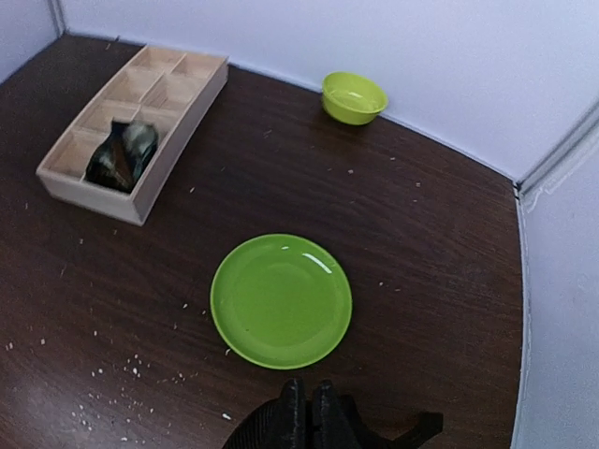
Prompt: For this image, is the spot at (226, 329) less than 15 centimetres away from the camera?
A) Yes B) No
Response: B

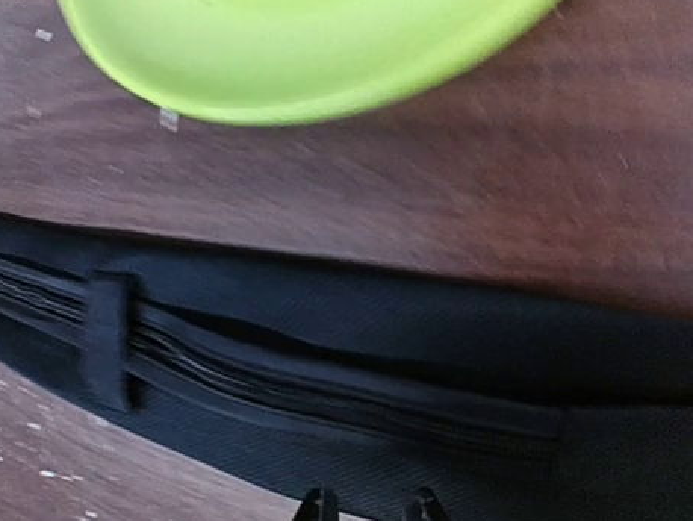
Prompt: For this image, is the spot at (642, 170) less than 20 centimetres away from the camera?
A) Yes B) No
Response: A

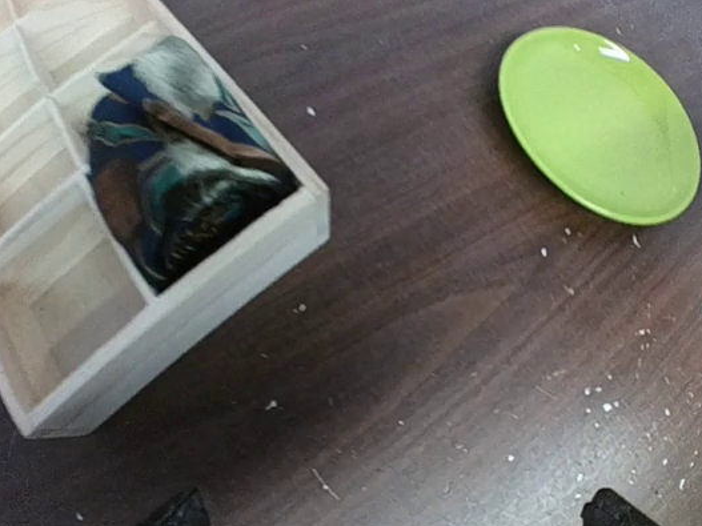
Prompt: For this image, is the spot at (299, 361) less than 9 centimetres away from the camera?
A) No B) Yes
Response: A

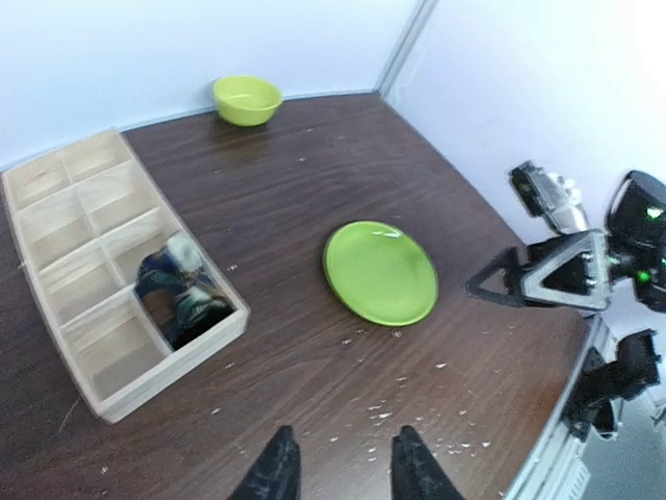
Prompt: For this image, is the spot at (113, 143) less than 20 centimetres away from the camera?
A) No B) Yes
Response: A

